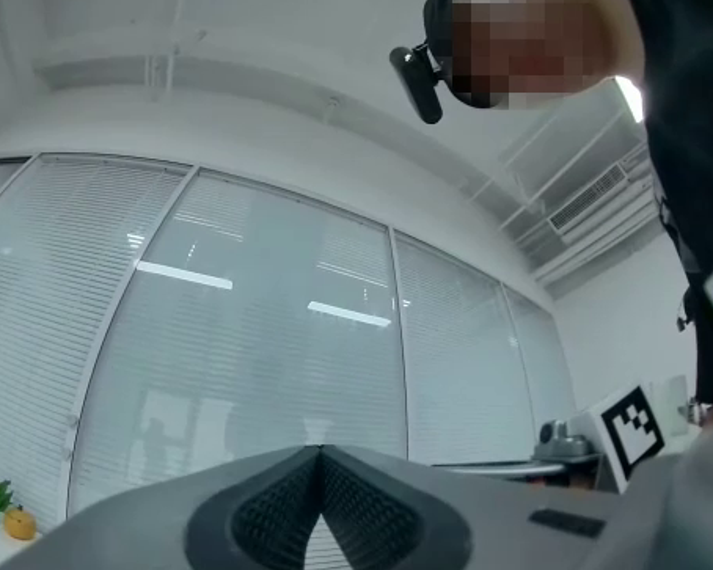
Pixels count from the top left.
Input: Tell me the distance from the camera to the spot at (156,311). (in cm) Roughly is fine. Just the number.
Output: 60
Input: Between the spot at (156,311) and the spot at (256,142), how far is it (cm)? Roughly is fine. Just the number.
Output: 125
Input: the depth at the spot at (189,193) (cm)? Roughly is fine. Just the number.
Output: 92
Input: What distance is there between the spot at (275,396) and the spot at (459,228) (cm)? Roughly is fine. Just the number.
Output: 186
Input: I'm trying to tell which is farther from the camera, the spot at (241,446) or the spot at (256,142).
Output: spot at (256,142)
Input: What's the depth of the spot at (123,143) in this frame (cm)? Roughly is fine. Just the number.
Output: 89
Input: Does the spot at (459,228) appear deeper in the image than the spot at (275,396)?
Output: Yep.
